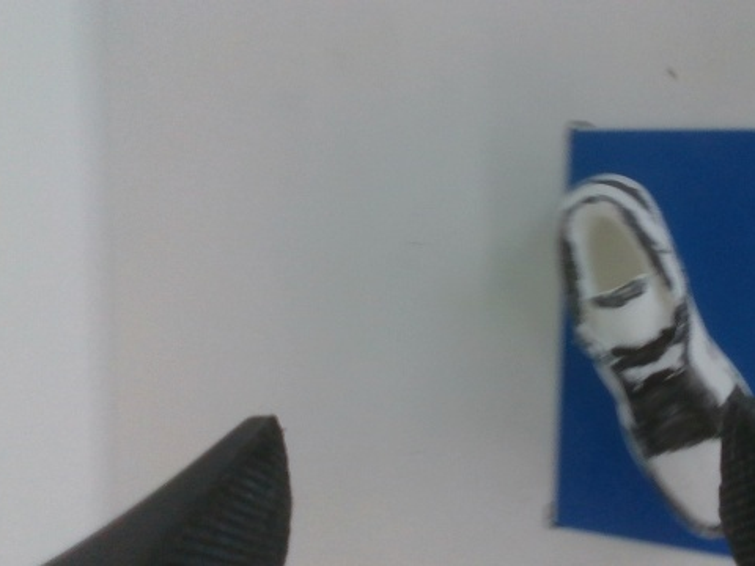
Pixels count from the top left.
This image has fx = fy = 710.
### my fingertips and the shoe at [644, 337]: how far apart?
approximately 18 cm

